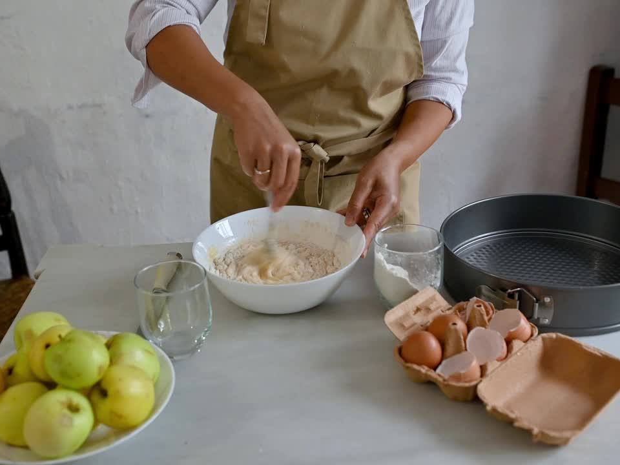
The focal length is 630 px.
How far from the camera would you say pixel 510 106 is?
6.88ft

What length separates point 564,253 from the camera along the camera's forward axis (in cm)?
112

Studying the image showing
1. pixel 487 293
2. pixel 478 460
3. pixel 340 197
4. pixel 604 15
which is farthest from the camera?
pixel 604 15

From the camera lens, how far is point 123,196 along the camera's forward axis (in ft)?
6.88

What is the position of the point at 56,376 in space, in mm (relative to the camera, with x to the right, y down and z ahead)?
(-285, 162, 695)

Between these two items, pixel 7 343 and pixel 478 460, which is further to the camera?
pixel 7 343

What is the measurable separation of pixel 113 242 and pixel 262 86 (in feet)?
3.85

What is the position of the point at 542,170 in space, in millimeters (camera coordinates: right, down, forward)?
(798, -214, 2202)

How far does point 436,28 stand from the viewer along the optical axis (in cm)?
125

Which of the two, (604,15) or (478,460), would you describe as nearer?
(478,460)

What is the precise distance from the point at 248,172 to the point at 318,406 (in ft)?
1.27

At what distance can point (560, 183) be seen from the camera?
2.23 m

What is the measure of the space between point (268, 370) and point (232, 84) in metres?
0.45

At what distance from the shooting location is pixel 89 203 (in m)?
2.09

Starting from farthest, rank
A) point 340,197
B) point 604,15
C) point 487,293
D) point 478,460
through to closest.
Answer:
point 604,15 > point 340,197 > point 487,293 > point 478,460

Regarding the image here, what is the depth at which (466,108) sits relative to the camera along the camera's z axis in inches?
82.0

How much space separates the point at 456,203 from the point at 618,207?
113 centimetres

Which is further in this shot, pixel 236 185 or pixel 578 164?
pixel 578 164

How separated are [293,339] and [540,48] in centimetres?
150

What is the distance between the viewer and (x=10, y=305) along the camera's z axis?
63.8 inches

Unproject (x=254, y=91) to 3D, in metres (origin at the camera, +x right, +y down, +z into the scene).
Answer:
(-0.09, -0.23, 1.01)

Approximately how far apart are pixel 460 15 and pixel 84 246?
2.88 feet

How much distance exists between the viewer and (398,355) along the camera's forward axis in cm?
86
